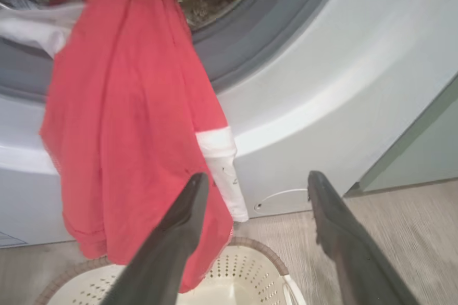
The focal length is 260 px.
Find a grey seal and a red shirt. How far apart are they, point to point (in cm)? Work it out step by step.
Grey seal: pixel (256, 36), depth ~ 18.4 cm
Red shirt: pixel (125, 125), depth ~ 19.5 cm
Offset in the image plane ~ 11.8 cm
Depth offset = 19.5 - 18.4 = 1.1 cm
Total distance = sqrt(offset in the image plane**2 + depth offset**2) = sqrt(11.8**2 + 1.1**2) = 11.9 cm
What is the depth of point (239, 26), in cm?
20.2
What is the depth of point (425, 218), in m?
0.558
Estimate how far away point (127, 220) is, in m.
0.238
